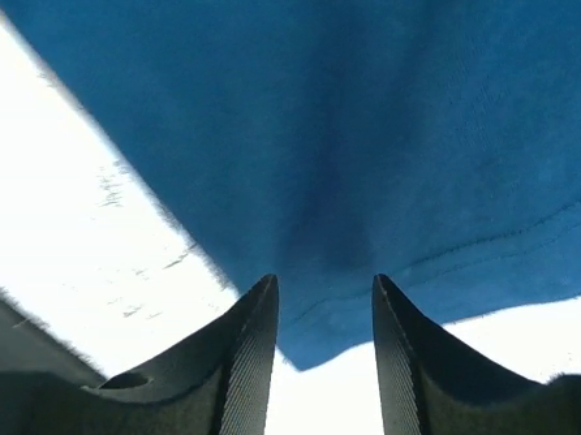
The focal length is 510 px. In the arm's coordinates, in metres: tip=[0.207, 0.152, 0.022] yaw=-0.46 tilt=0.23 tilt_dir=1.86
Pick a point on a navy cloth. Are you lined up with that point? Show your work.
Navy cloth: pixel (477, 102)
Going straight down, the gripper lands at: (329, 261)
Error right in the image ≈ 0.036 m
Error up in the image ≈ 0.054 m
Image right, in the arm's axes = (cos(yaw), sin(yaw)) = (cos(-0.46), sin(-0.46)) = (0.896, -0.444)
Image up, in the arm's axes = (-sin(yaw), cos(yaw)) = (0.444, 0.896)
Move = error right × image right + error up × image up = 0.036 × (0.896, -0.444) + 0.054 × (0.444, 0.896) = (0.056, 0.032) m
Goal = tip + move = (0.207, 0.152) + (0.056, 0.032) = (0.263, 0.184) m
Length of the move = √(0.056² + 0.032²) = 0.064 m
Lined up (within 0.02 m)? 0.064 ≥ 0.02, so no
